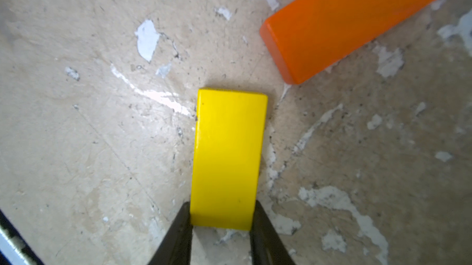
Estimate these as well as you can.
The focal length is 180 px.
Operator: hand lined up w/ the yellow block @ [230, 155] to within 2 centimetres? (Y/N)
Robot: N
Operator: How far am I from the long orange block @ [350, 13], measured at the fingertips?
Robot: 10.3 centimetres
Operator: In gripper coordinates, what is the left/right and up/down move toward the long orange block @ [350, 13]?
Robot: right 5.1 centimetres, up 8.9 centimetres
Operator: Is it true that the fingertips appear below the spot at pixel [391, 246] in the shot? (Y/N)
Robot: N
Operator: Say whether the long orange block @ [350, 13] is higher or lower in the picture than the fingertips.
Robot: higher
